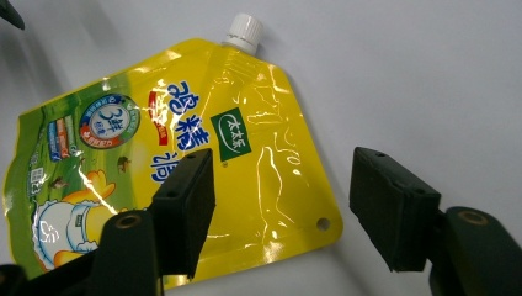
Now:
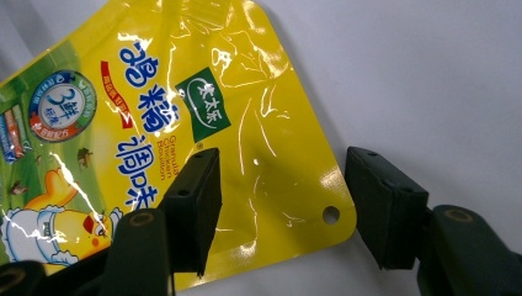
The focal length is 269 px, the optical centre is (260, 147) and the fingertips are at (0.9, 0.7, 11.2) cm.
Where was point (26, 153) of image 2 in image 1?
[72, 155]
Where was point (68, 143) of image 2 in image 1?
[110, 151]
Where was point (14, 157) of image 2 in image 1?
[59, 157]
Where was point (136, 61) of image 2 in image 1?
[179, 95]
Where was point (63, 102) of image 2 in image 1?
[111, 118]
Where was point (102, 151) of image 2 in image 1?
[139, 160]
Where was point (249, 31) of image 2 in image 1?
[273, 87]
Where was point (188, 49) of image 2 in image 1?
[225, 92]
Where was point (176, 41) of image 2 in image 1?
[217, 85]
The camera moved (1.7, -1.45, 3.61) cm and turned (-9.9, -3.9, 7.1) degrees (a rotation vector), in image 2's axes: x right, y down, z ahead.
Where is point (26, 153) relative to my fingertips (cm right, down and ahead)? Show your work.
Match in image 1: (72, 155)
Lens distortion: small
Without the rotation = (72, 155) rotated by (9.9, 3.9, -7.1) degrees = (97, 130)
Shift in x = 97 - 26 = 71 px
Pixels from centre = 97 - 260 = -163 px
Depth = (focal length · move right - pixels from centre · move ahead) / shift = (269 · 1.7 - (-163) · 3.61) / 71 = (457.3 - (-588.43)) / 71 = 1045.73 / 71 = 14.7 cm
Right of the camera ≈ -13.0 cm
Down from the camera ≈ 0.3 cm
Offset = (right, down, depth) - fingertips = (-13.0, 0.3, 14.7) - (0.9, 0.7, 11.2) = (-13.9, -0.4, 3.5) cm
Is that point where the fingertips would close? no
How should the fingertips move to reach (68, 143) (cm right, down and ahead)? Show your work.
Match in image 1: (110, 151)
Lens distortion: small
Without the rotation = (110, 151) rotated by (9.9, 3.9, -7.1) degrees = (131, 122)
Shift in x = 131 - 68 = 63 px
Pixels from centre = 131 - 260 = -129 px
Depth = (focal length · move right - pixels from centre · move ahead) / shift = (269 · 1.7 - (-129) · 3.61) / 63 = (457.3 - (-465.69)) / 63 = 922.99 / 63 = 14.7 cm
Right of the camera = (x - centre x) · depth / focal length = (68 - 260) · 14.7 / 269 = -10.5 cm
Down from the camera = (y - centre y) · depth / focal length = (143 - 147) · 14.7 / 269 = -0.2 cm
Offset = (right, down, depth) - fingertips = (-10.5, -0.2, 14.7) - (0.9, 0.7, 11.2) = (-11.4, -0.9, 3.5) cm
Is that point where the fingertips would close? no
